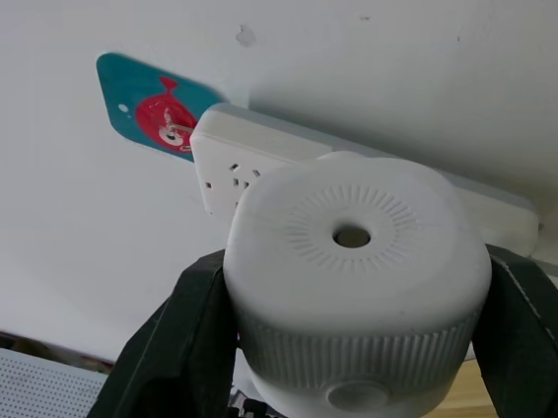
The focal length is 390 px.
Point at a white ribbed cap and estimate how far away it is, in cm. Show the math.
Pixel: (358, 264)
Opposite edges: (229, 290), (486, 290)
Apparent size = 486 - 229 = 257 px
Actual size ~ 5.0 cm
Distance = focal length * actual size / apparent size = 390 * 5.0 / 257 = 7.6 cm
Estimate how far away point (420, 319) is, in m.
0.07
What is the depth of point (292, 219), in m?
0.09
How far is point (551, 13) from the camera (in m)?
0.15
